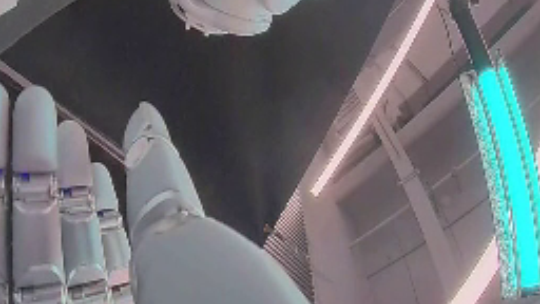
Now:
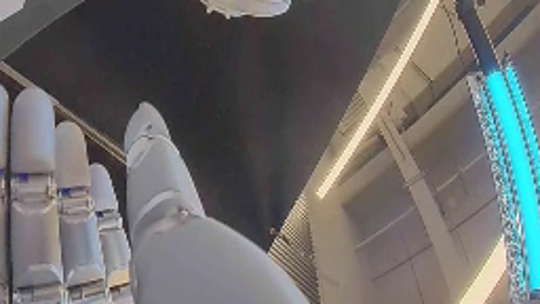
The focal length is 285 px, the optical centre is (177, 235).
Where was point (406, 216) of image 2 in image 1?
[400, 213]
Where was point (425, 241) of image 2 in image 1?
[418, 239]
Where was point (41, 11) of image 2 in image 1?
[33, 9]
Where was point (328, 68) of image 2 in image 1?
[322, 66]
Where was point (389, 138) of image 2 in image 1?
[383, 136]
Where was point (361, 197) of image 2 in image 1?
[355, 195]
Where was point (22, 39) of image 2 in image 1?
[14, 36]
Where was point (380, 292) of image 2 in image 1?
[374, 289]
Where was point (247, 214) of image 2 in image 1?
[243, 212]
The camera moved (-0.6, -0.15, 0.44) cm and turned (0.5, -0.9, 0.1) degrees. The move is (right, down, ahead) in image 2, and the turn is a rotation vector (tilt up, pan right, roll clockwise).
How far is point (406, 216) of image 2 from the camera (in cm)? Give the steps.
Same point in image 1: (400, 213)
Lens distortion: too large to triangulate
Depth: about 228.2 cm
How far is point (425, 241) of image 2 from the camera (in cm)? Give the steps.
Same point in image 1: (418, 239)
Lens distortion: too large to triangulate
Depth: about 213.9 cm
